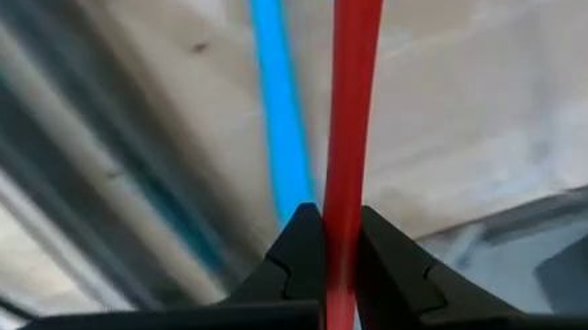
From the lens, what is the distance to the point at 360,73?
6.7cm

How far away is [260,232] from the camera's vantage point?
21.8 centimetres

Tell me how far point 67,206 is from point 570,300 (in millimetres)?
252

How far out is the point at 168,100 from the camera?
18.7 centimetres

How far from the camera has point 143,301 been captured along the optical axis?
0.742 ft

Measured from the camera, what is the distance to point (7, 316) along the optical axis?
270mm

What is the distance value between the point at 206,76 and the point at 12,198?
0.112 m

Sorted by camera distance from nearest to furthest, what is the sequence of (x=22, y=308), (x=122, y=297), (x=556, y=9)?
(x=556, y=9)
(x=122, y=297)
(x=22, y=308)

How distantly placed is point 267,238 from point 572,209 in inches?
5.63

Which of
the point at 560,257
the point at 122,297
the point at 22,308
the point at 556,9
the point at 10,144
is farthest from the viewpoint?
the point at 22,308

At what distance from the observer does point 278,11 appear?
15.9cm

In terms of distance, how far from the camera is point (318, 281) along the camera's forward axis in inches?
2.67

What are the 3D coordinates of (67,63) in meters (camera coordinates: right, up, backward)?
(-0.092, 0.042, -0.174)

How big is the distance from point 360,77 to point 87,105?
151mm

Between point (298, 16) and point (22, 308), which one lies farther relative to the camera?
point (22, 308)

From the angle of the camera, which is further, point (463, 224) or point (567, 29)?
point (463, 224)

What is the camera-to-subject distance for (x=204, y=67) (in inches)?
7.00

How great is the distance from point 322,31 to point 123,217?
0.129m

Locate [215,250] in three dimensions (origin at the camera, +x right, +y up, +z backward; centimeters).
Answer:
(-3.9, -4.2, -21.7)

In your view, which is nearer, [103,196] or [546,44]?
[546,44]

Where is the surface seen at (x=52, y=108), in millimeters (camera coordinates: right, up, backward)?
(-102, 24, -182)

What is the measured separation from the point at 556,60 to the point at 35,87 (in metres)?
0.207

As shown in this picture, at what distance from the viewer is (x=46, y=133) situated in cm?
18.6
